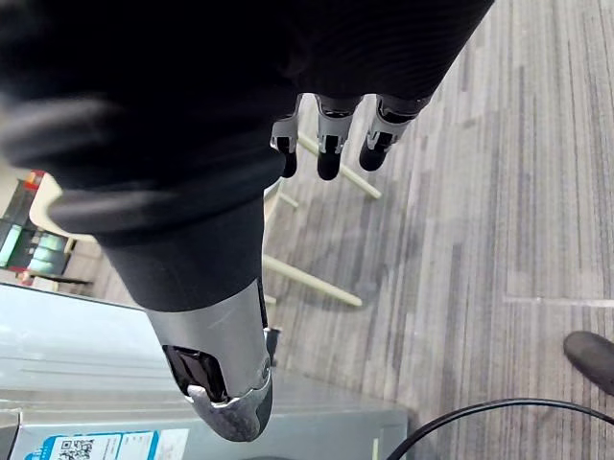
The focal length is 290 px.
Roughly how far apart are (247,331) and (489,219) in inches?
29.87

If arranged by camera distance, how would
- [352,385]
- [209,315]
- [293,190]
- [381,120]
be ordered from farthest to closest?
[293,190]
[352,385]
[381,120]
[209,315]

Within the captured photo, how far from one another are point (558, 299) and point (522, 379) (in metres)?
0.17

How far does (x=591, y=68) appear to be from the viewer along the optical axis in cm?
63.7

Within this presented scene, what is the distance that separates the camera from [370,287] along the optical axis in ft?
2.78

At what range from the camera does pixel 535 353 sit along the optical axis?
1.757 feet

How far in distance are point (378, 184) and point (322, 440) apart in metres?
0.76

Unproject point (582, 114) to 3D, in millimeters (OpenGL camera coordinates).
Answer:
(617, 274, -619)

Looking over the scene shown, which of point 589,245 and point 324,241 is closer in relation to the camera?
point 589,245

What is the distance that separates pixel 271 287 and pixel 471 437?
80.6 cm

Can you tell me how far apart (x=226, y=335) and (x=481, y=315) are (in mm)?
693

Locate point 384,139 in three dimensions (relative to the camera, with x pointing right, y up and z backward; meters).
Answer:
(0.045, 0.054, -0.154)

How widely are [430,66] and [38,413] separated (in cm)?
35.5

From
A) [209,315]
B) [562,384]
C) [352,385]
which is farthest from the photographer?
[352,385]

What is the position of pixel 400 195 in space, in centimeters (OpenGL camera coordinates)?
(31.0, 13.7, -88.9)

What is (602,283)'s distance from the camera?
0.50 metres

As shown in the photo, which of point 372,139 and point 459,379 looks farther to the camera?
point 459,379

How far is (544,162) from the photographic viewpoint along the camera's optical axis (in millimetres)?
642

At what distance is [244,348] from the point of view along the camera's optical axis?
84 mm

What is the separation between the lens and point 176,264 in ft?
0.21

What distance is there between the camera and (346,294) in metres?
0.80

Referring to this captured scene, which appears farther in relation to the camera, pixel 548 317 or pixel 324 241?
pixel 324 241

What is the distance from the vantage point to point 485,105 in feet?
2.61
